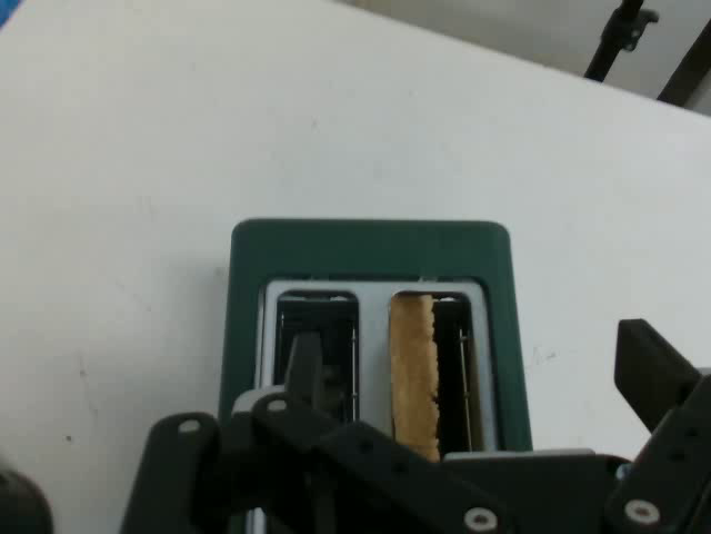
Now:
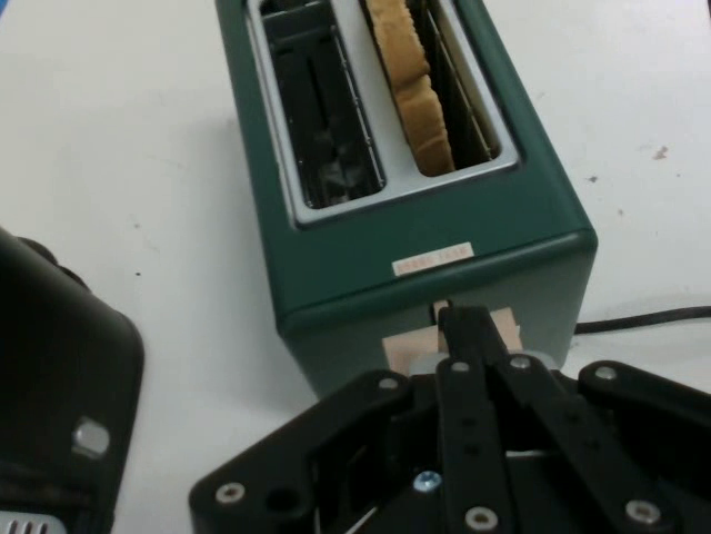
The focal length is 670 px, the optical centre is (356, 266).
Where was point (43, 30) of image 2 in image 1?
[45, 77]
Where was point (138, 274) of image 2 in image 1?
[68, 438]
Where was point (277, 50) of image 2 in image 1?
[286, 318]
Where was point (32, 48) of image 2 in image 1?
[27, 96]
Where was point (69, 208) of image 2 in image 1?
[14, 324]
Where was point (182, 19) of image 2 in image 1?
[201, 119]
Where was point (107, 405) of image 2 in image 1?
out of view
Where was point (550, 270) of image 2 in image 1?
out of view
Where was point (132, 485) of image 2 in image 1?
out of view
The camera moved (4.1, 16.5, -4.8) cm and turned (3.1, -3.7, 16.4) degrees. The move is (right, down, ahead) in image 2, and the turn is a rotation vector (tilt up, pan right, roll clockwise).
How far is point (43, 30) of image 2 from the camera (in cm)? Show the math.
Match in image 1: (45, 77)
Lens distortion: small
Without the rotation = (45, 77) rotated by (-3.1, 3.7, -16.4) degrees = (65, 205)
Disparity in y = 205 - 30 = 175 px
Pixels from centre = 205 - 266 = -61 px
Depth = (focal length × move down - pixels from centre × move ahead) / disparity = (670 × 16.5 - (-61) × (-4.8)) / 175 = (11055 - 292.8) / 175 = 10762.2 / 175 = 61.5 cm
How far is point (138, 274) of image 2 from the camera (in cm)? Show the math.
Match in image 1: (68, 438)
Lens distortion: small
Without the rotation = (68, 438) rotated by (-3.1, 3.7, -16.4) degrees = (177, 541)
Disparity in y = 541 - 274 = 267 px
Pixels from centre = 541 - 266 = 275 px
Depth = (focal length × move down - pixels from centre × move ahead) / disparity = (670 × 16.5 - 275 × (-4.8)) / 267 = (11055 - (-1320)) / 267 = 12375 / 267 = 46.3 cm
